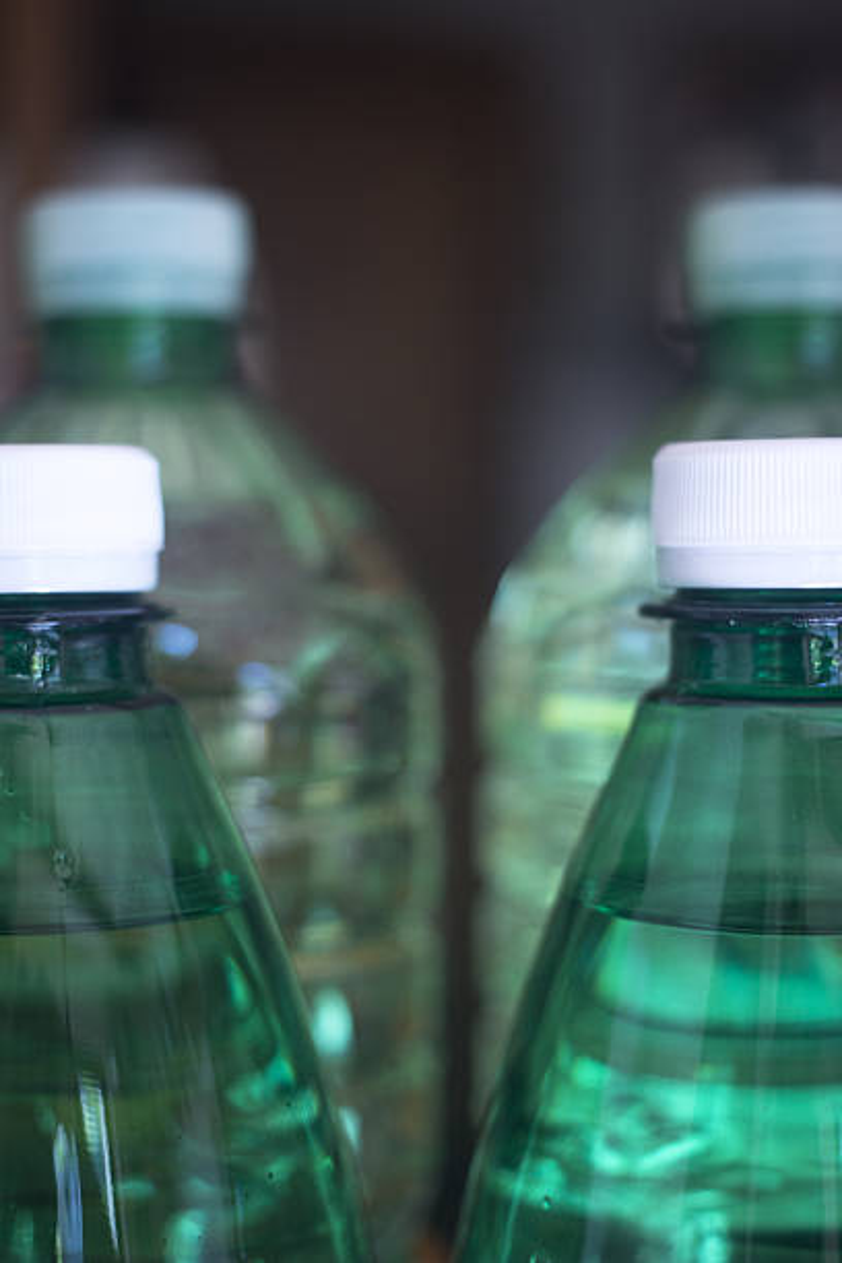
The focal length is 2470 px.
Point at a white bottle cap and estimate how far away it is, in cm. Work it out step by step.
Pixel: (137, 250)
Edge pixels: (21, 252), (250, 250)
Apparent size = sqrt((250 - 21)^2 + (252 - 250)^2) = 229 px
True size ≈ 3.0 cm
Depth = focal length * true size / apparent size = 2470 * 3.0 / 229 = 32.4 cm
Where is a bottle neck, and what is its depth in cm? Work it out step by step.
Pixel: (137, 349)
Edge pixels: (42, 351), (234, 349)
Apparent size = sqrt((234 - 42)^2 + (351 - 349)^2) = 192 px
True size ≈ 2.6 cm
Depth = focal length * true size / apparent size = 2470 * 2.6 / 192 = 33.4 cm
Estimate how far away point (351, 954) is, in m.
0.35
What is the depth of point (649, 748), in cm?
23.8
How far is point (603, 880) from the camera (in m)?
0.24
